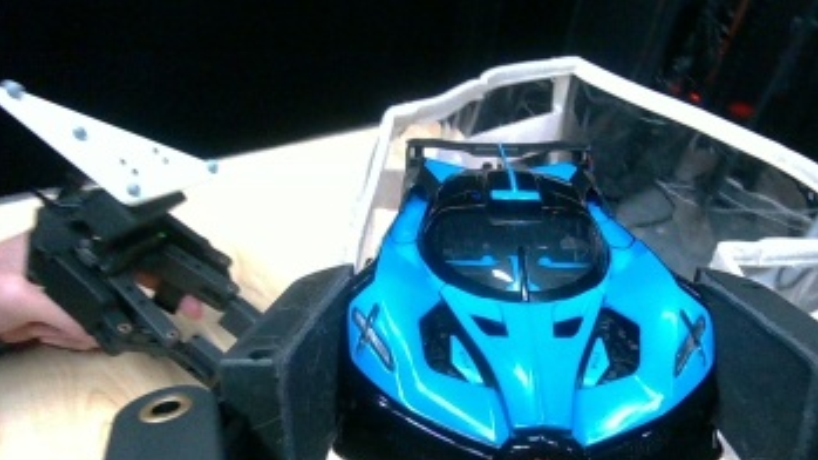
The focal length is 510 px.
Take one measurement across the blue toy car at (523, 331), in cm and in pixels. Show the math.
Actual size ≈ 6.0 cm
Endpoints: (347, 328), (711, 335)
Apparent size = √((711 - 347)² + (335 - 328)²) = 364 px
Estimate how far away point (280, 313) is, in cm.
7.7
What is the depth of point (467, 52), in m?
1.567
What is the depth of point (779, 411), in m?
0.072
